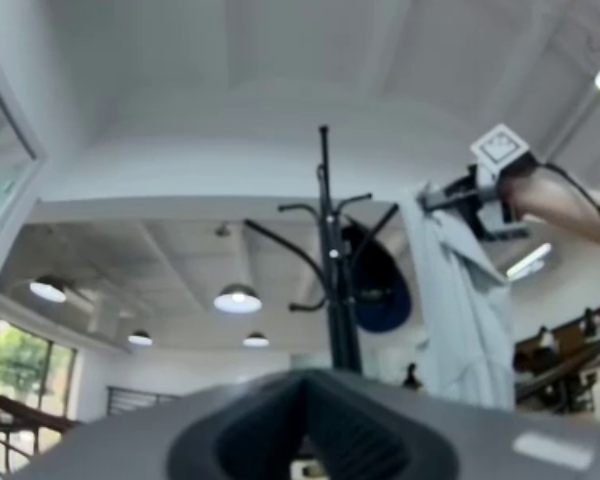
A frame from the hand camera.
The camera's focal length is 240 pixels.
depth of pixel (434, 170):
167 centimeters
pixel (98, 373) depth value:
432 centimeters
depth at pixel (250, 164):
144 centimeters
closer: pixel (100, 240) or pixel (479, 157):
pixel (479, 157)
